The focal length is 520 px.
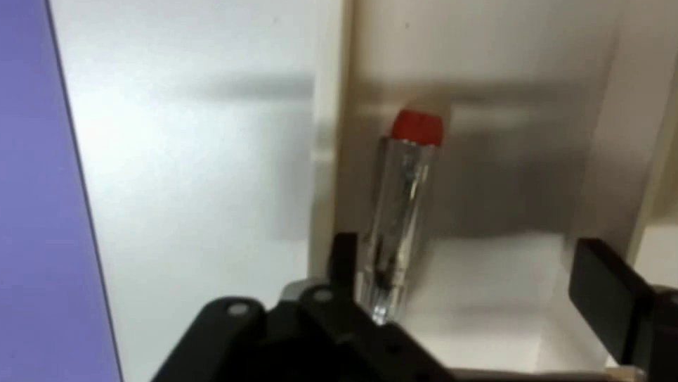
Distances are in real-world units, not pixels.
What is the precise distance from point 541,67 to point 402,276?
0.079 meters

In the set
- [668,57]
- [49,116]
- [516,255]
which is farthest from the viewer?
[516,255]

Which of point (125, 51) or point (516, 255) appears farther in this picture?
point (516, 255)

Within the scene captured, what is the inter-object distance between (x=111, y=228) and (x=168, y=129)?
39 millimetres

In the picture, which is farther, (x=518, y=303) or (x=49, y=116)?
(x=518, y=303)

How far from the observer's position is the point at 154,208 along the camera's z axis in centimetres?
16.7

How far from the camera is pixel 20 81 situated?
15.1cm

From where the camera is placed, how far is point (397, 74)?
0.153m

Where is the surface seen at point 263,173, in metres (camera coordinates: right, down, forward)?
(-0.024, -0.005, 0.165)

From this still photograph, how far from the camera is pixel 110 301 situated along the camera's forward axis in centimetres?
17.9

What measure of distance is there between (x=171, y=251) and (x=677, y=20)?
0.164 m

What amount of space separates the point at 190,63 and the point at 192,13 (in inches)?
0.53

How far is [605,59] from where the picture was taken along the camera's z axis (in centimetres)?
15.4

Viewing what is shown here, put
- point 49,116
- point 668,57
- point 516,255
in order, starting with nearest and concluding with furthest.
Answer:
1. point 668,57
2. point 49,116
3. point 516,255

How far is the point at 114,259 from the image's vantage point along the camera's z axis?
173 millimetres

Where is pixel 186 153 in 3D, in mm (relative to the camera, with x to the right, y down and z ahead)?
(-46, -11, 161)

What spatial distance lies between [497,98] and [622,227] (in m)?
0.054

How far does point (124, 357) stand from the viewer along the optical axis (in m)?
0.188

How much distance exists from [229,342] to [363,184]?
76mm

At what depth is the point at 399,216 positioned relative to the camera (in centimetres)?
16.4

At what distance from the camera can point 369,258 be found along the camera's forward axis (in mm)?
169

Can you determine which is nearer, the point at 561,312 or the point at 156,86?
the point at 156,86

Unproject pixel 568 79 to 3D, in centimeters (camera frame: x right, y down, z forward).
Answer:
(7.1, -3.4, 15.6)
